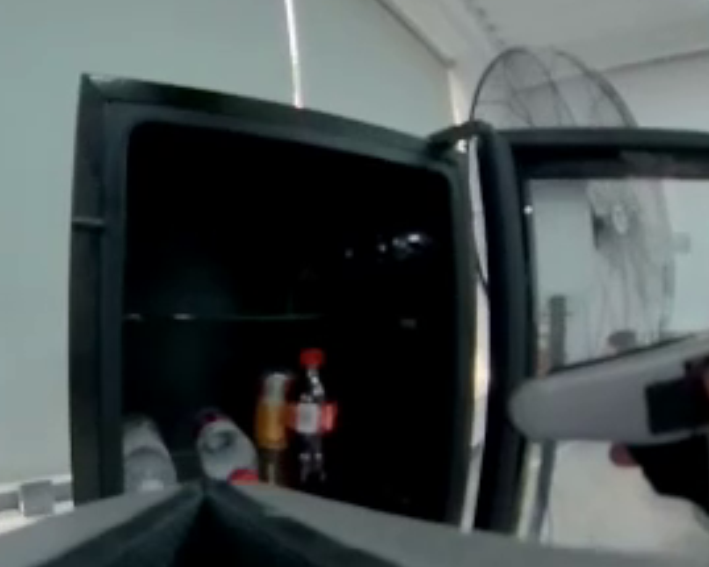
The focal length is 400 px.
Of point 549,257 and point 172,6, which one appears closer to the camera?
point 549,257

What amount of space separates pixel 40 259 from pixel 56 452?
42.9 centimetres

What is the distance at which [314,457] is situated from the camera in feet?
1.532

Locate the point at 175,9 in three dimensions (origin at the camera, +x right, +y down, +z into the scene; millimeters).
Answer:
(-461, -836, 962)

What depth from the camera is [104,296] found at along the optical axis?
214 millimetres

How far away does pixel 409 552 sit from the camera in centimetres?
7.5

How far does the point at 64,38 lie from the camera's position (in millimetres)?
678

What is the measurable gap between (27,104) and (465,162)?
0.850 meters

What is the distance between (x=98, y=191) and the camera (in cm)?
21.6

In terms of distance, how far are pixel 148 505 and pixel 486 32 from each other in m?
3.602

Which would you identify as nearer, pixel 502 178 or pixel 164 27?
pixel 502 178

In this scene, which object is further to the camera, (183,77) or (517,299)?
(183,77)

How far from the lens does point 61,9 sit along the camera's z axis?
0.668m

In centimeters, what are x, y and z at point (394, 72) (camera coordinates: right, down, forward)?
(27.2, -113.0, 213.0)

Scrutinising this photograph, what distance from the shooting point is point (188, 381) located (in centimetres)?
53.3

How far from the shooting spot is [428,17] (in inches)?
97.24

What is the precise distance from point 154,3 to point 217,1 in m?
0.271

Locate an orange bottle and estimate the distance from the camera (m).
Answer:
(272, 420), 0.572 m
